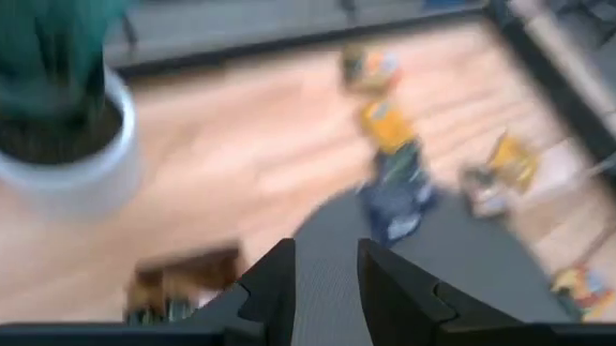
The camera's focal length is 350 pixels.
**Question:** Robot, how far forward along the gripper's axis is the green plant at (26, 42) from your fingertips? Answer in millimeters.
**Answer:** About 72 millimeters.

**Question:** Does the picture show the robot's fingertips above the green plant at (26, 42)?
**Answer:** No.

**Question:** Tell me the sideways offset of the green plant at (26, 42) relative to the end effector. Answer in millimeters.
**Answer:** I'd say 132 millimeters left.

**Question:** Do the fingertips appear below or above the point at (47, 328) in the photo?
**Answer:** The fingertips appear above the point at (47, 328) in the photo.

